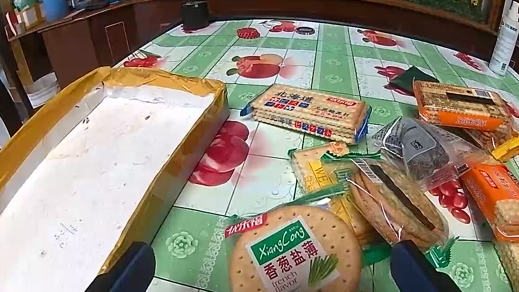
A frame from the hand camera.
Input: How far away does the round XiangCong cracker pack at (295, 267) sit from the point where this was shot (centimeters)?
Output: 14.3
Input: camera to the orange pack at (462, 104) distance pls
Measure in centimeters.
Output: 22.8
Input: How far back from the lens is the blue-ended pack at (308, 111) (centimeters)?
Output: 25.7
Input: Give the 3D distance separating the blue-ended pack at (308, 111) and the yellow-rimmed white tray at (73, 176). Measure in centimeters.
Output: 23.6
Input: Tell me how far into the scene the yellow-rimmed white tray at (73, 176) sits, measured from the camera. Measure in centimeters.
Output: 22.0
